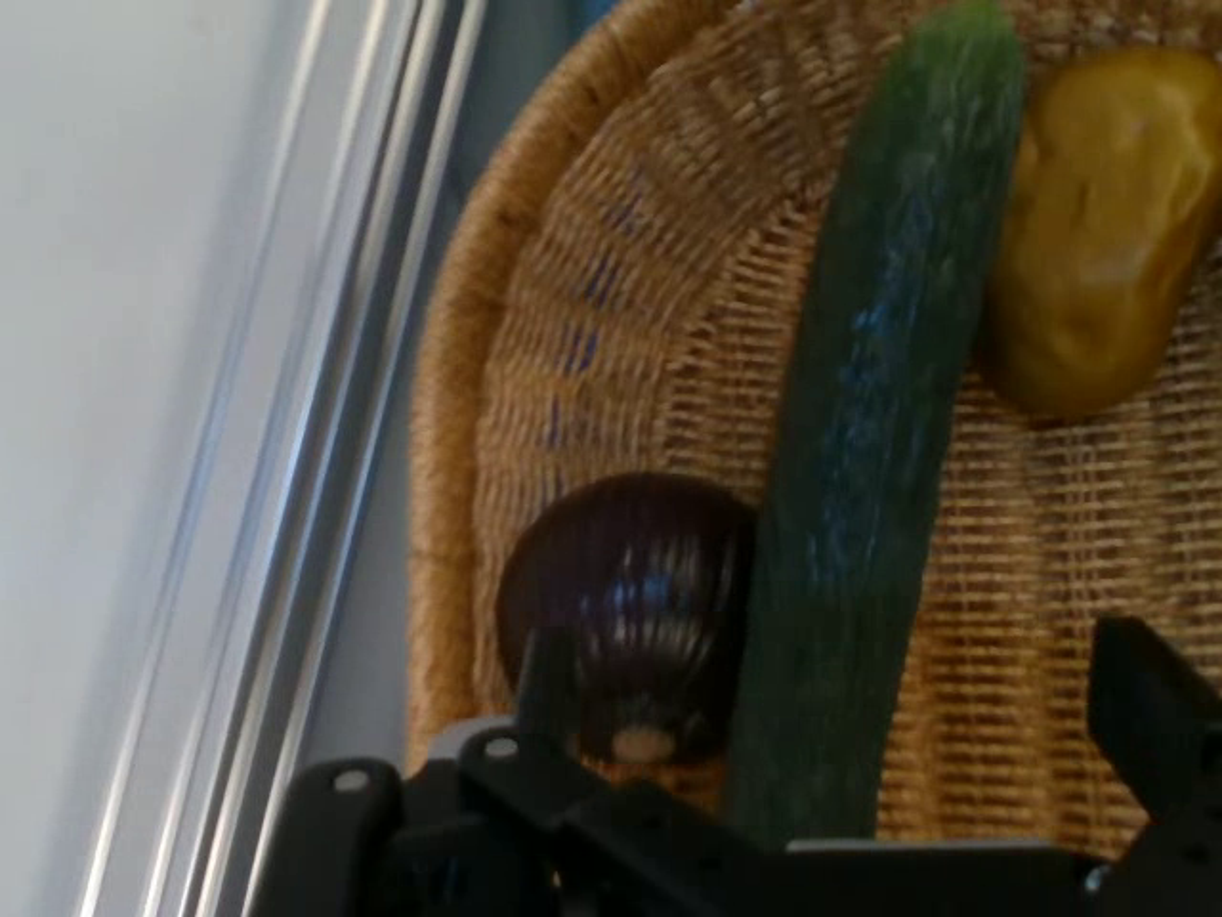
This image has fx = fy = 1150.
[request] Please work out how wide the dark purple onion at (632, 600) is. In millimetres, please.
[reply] 65 mm
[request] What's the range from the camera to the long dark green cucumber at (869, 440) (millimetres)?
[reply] 258 mm
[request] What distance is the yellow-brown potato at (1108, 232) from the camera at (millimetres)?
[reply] 274 mm
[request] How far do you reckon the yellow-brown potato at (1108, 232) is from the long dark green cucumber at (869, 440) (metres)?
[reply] 0.078 m
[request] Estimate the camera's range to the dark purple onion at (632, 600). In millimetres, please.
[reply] 280 mm
